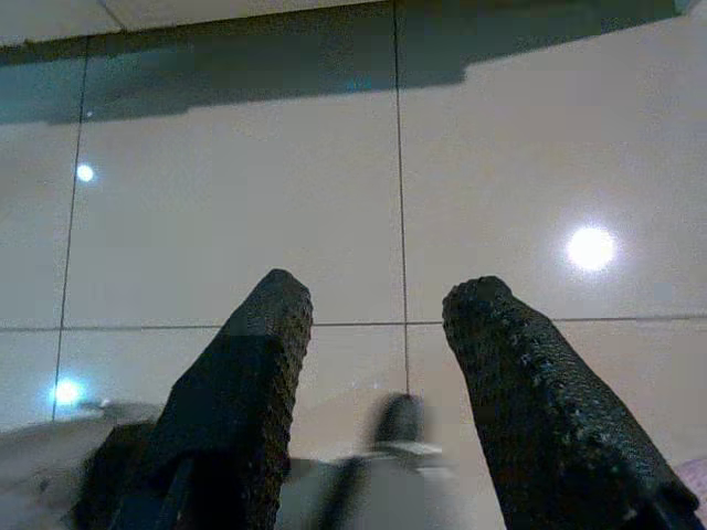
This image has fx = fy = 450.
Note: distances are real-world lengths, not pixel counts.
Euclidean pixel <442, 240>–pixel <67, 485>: 519 mm
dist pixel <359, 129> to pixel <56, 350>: 629 mm
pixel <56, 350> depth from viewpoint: 756 mm
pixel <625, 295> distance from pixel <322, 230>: 438 mm
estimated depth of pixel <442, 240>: 661 mm
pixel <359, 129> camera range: 713 mm
